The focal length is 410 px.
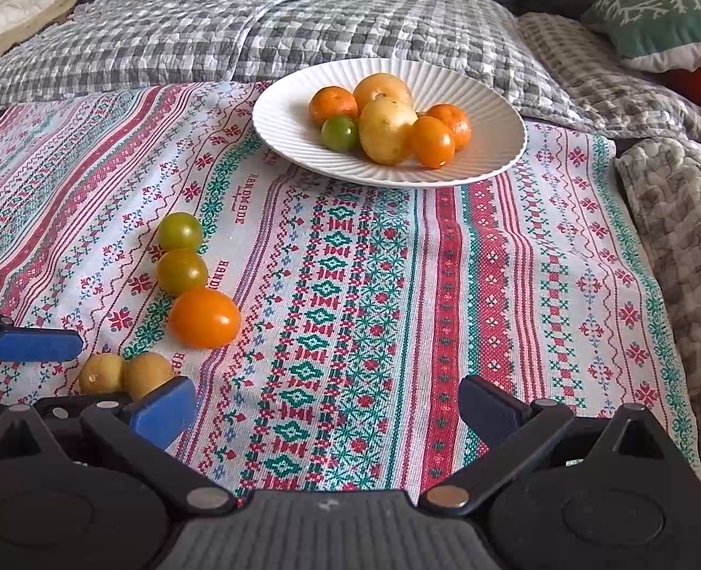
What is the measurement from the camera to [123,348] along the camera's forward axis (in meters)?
0.20

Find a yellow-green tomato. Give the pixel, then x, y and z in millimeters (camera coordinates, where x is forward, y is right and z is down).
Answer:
(182, 272), at (211, -92, -7)

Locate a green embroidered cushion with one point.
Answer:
(680, 17)

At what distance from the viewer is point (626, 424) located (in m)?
0.07

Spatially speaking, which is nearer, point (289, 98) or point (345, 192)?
point (345, 192)

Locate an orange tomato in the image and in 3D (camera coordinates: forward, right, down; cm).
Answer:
[205, 317], at (18.9, -7.1, 1.6)

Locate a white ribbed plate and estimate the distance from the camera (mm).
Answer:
(489, 105), 310 mm

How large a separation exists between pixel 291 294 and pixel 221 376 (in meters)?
0.06

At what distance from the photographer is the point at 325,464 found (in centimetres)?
16.6

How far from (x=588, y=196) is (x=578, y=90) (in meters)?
0.18

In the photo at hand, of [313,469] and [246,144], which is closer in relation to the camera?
[313,469]

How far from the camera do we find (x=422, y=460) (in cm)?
16.8

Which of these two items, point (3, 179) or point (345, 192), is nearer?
point (345, 192)

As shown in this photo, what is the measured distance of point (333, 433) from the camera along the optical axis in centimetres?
17.5

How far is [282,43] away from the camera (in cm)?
37.6

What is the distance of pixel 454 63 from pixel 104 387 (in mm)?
395

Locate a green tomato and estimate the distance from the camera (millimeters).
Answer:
(180,231), 230 millimeters

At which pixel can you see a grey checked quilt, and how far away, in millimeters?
(232, 33), 371 millimeters

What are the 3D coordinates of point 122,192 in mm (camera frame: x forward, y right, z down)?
(272, -175, -72)

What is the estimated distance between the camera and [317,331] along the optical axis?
0.21 meters

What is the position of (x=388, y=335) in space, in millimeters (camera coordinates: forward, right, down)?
(211, 20, 26)

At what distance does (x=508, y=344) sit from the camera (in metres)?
0.20

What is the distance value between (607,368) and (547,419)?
0.15 metres
